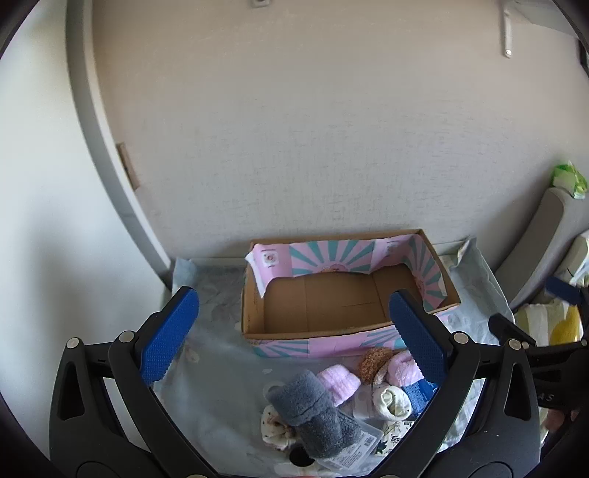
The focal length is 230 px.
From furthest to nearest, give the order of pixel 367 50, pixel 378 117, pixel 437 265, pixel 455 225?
pixel 455 225, pixel 437 265, pixel 378 117, pixel 367 50

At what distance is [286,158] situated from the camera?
312 mm

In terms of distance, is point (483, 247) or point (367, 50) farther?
point (483, 247)

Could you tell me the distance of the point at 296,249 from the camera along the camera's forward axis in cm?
39.5

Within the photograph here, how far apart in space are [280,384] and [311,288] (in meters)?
0.195

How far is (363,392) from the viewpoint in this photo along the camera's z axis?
27.1 cm

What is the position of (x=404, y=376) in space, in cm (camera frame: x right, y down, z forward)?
(16.2, 21.5, 25.3)

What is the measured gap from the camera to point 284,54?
0.215 meters

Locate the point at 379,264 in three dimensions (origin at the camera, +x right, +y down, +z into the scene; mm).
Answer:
(171, 68, 429)

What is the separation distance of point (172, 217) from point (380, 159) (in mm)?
364

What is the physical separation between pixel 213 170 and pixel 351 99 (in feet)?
0.731

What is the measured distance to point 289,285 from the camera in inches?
17.34

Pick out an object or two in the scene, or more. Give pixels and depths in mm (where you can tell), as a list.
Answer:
- clear plastic case (353, 452)
- grey rolled towel (313, 412): 206 mm
- cardboard box (254, 316): 326 mm

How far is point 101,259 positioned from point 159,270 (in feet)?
0.504

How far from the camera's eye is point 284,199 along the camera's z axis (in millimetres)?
356

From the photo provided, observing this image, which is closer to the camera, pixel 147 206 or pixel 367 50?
pixel 367 50

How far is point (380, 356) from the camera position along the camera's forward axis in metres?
0.288

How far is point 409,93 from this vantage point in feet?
0.793
